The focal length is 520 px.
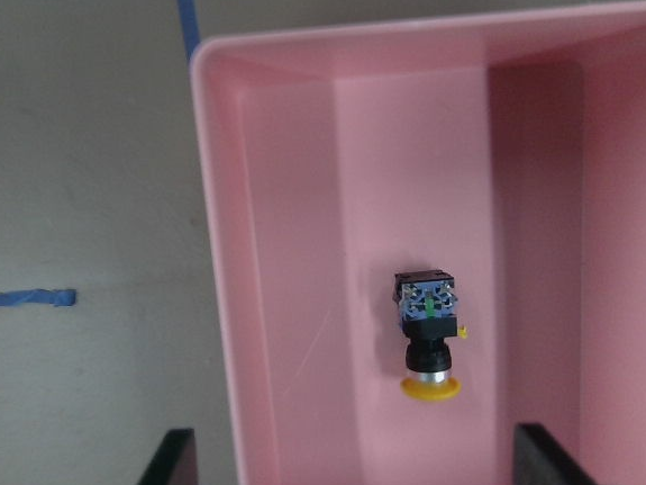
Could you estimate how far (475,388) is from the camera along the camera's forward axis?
14.28 inches

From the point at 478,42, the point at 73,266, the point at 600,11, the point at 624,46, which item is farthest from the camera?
the point at 73,266

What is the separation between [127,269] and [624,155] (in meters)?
0.312

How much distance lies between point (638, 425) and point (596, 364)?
0.151 feet

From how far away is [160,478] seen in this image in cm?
11.7

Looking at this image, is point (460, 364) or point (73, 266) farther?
point (460, 364)

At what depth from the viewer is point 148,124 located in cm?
32.4

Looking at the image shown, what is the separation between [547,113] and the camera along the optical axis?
0.334 meters

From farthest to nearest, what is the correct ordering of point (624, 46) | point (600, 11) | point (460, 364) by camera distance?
point (460, 364)
point (624, 46)
point (600, 11)

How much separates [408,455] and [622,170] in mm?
231

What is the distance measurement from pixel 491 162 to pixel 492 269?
0.070 m

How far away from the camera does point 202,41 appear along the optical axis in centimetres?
31.7

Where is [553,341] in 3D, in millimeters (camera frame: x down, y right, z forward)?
(68, 158, 361)

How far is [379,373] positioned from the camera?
0.355 meters

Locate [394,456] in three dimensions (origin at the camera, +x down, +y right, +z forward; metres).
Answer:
(0.151, 0.051, 0.366)

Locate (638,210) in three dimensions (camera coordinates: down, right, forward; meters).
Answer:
(-0.018, 0.180, 0.300)

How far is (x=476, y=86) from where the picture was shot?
1.081 ft

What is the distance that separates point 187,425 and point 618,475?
28.7 cm

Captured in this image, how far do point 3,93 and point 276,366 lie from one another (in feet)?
0.796

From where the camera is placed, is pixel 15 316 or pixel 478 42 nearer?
pixel 478 42

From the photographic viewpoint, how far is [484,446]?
37.1 centimetres

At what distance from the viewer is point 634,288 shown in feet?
1.014

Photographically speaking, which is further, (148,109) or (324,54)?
(148,109)
